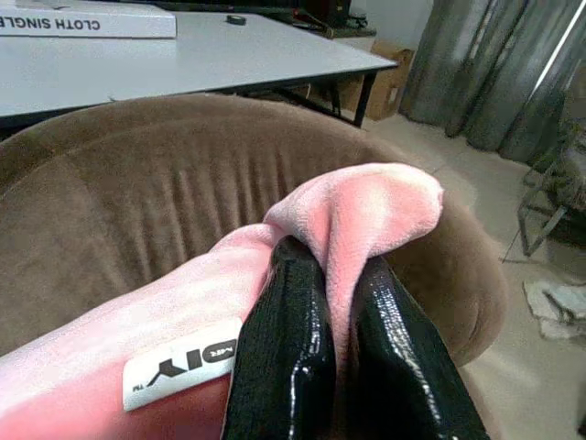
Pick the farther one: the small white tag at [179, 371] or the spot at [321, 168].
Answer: spot at [321, 168]
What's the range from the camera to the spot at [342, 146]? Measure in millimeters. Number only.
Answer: 658
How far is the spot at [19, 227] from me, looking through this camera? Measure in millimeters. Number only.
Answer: 419
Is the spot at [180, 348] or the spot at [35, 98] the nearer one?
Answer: spot at [180, 348]
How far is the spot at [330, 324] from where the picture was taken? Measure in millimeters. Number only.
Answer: 65
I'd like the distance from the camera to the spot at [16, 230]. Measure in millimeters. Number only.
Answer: 415
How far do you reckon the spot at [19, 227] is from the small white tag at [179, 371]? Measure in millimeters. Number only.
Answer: 441
